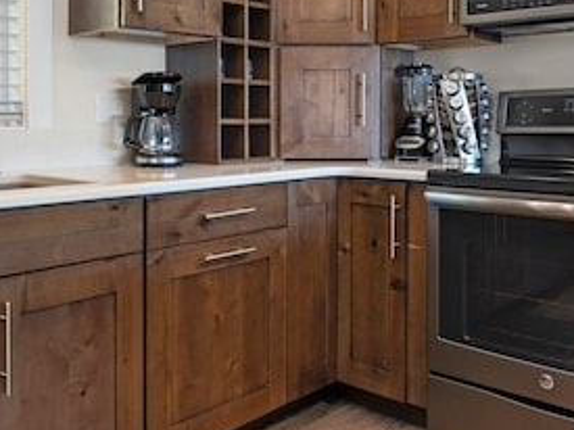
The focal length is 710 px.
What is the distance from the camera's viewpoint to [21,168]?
236 centimetres

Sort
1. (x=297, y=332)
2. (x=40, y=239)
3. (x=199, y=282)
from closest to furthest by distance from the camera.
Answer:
1. (x=40, y=239)
2. (x=199, y=282)
3. (x=297, y=332)

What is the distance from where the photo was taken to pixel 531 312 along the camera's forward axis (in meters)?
2.24

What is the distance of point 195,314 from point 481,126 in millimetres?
1389

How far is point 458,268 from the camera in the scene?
7.76 ft

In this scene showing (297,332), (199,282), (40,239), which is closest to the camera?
(40,239)

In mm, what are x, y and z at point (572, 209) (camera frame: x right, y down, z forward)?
(794, -24, 2086)

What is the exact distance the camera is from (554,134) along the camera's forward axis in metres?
2.56

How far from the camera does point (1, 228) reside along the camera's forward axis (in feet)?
5.28

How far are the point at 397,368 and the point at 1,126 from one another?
159 cm

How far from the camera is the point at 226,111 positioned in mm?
2863

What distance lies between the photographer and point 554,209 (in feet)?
6.95

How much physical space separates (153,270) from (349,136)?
4.08 feet

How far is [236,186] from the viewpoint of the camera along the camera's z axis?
7.33ft

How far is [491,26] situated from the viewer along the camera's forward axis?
261 centimetres

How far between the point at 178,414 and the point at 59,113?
1.11 metres

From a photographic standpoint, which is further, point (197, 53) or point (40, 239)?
point (197, 53)

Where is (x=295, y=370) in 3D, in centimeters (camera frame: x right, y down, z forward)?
(2, 52, 255)

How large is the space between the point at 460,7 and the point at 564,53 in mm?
462

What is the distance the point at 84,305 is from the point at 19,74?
1.00m

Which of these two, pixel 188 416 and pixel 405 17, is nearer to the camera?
pixel 188 416

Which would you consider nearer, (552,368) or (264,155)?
(552,368)

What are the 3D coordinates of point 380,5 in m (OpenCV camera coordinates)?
(0.38, -0.86, 2.88)
